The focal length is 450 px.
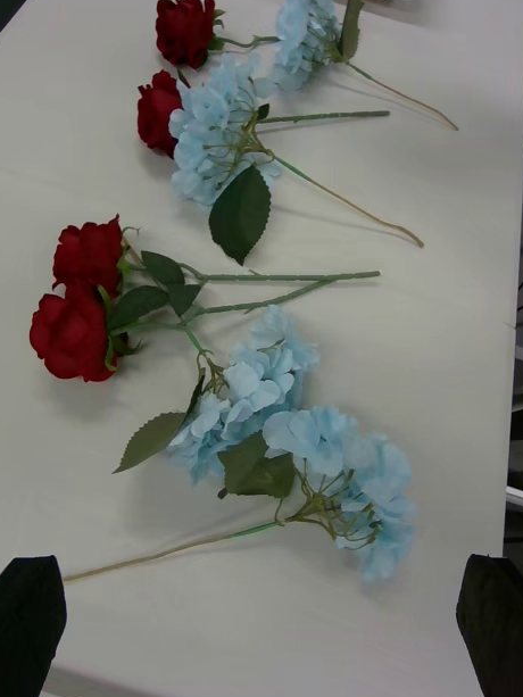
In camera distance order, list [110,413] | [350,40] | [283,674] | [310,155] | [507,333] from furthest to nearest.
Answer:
[350,40] → [310,155] → [507,333] → [110,413] → [283,674]

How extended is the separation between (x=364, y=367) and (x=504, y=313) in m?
0.190

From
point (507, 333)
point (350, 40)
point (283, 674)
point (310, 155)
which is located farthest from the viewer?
point (350, 40)

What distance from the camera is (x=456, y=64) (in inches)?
26.43

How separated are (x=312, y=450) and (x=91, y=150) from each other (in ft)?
1.448

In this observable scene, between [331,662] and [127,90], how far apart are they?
2.213ft

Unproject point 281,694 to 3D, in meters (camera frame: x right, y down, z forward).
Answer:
(0.016, 0.278, 0.354)

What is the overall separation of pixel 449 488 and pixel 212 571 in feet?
0.779

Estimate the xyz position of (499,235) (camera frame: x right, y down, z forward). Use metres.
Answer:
(0.299, -0.142, 0.556)

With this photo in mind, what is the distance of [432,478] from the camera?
43.2cm

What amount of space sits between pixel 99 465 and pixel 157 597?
0.123 meters

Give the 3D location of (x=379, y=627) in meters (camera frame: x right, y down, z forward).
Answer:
(0.101, 0.240, 0.379)

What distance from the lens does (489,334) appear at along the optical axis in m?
0.500

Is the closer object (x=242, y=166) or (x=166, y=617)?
(x=166, y=617)

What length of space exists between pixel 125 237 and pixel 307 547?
371 millimetres

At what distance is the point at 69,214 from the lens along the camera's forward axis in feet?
1.630

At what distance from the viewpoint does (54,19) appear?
0.609 metres

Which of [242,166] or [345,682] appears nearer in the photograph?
[345,682]

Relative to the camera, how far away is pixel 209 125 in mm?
453

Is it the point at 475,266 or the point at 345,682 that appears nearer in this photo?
the point at 345,682

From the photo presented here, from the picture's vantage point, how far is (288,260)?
505 mm

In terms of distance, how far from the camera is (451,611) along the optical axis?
1.281 ft

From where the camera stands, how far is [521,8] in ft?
2.449
